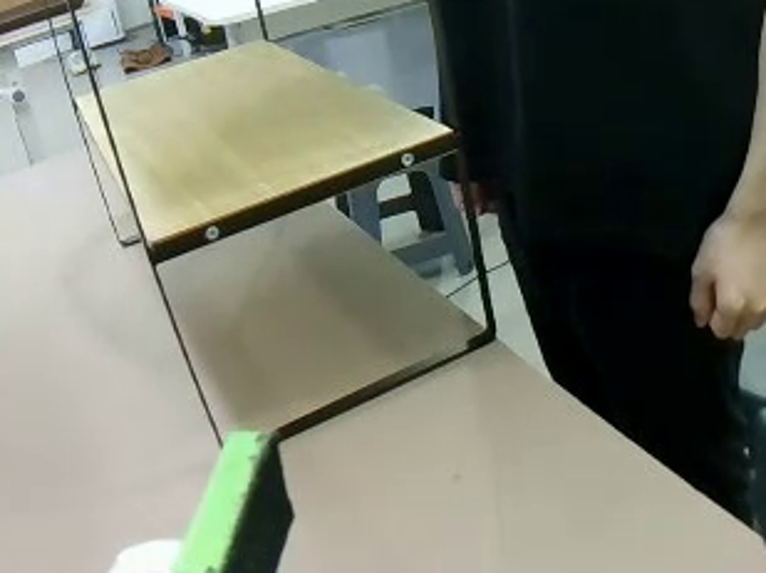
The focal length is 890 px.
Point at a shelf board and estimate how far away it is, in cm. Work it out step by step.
Location: (234, 137)
Edge pixels: (127, 177), (373, 91)
Span in pixels = sqrt((373 - 127)**2 + (177 - 91)**2) = 261 px
True span ~ 19.1 cm
Distance = focal length * true span / span in pixels = 890 * 19.1 / 261 = 65.1 cm
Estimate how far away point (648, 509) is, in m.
0.458
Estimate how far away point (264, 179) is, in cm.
53.8
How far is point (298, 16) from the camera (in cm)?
192.6
